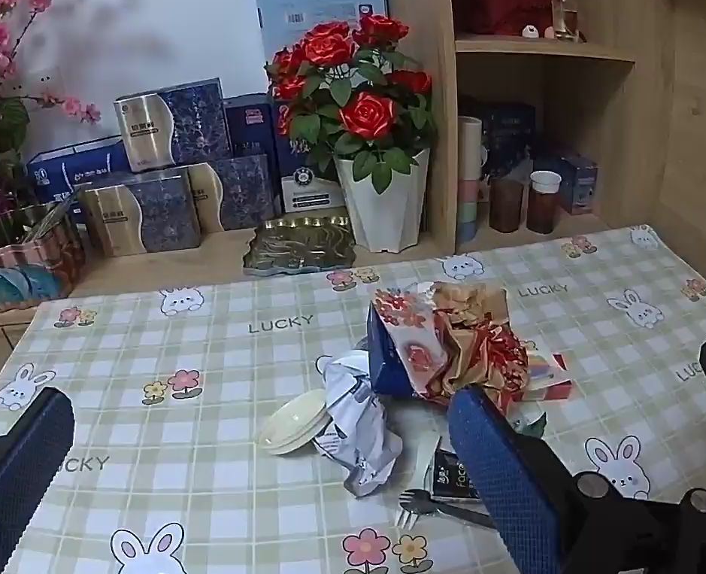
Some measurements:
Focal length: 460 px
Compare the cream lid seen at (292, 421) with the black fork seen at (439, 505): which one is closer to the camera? Going with the black fork.
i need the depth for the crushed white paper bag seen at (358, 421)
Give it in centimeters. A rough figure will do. It's 37 cm away.
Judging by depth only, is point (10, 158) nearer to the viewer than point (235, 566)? no
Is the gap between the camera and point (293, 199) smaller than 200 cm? yes
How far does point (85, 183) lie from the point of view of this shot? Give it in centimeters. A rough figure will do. Depth: 86 cm.
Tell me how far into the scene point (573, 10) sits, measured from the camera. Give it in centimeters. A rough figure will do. Depth: 71 cm.
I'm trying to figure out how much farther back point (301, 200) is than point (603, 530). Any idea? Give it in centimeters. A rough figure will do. Point (301, 200) sits 96 cm further back.
